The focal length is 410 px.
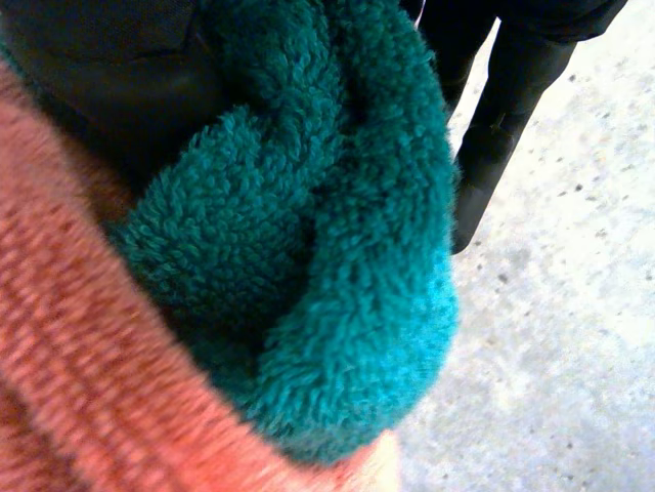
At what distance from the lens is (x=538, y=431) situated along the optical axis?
0.502m

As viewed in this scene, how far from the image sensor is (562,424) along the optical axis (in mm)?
501

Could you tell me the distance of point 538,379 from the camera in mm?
500

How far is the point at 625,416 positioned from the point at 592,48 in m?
0.453

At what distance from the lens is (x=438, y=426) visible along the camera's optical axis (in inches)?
19.99

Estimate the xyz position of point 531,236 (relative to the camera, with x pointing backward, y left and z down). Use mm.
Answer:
(-494, -256, -8)

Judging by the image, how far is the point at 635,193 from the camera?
0.486 m

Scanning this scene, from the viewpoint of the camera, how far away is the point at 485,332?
1.642ft

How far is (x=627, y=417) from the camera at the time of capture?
496 millimetres

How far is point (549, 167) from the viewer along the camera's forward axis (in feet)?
1.606

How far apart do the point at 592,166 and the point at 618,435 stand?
13.19 inches

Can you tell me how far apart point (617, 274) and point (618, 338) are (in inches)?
3.15

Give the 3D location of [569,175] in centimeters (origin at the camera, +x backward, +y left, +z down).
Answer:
(-48.9, -30.0, -8.2)

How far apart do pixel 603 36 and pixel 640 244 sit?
25.5 cm

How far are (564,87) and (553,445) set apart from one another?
443 mm

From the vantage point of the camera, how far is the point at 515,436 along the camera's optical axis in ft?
1.653

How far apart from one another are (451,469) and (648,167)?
0.445 m

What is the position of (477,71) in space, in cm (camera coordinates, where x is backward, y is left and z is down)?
(-48.9, -18.7, -20.9)
